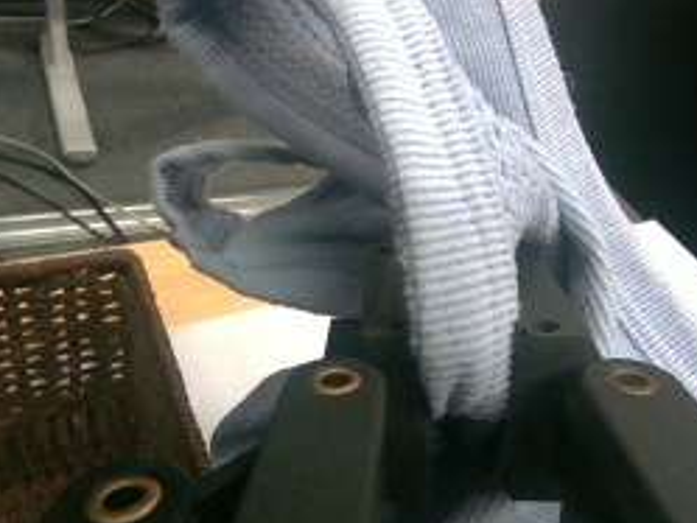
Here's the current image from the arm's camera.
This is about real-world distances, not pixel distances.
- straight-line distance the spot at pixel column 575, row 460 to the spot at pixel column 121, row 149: 153 centimeters
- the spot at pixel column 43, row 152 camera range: 141 centimeters
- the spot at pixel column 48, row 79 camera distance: 154 centimeters
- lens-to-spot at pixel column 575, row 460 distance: 7 centimeters
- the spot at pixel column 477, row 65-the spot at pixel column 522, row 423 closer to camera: the spot at pixel column 522, row 423
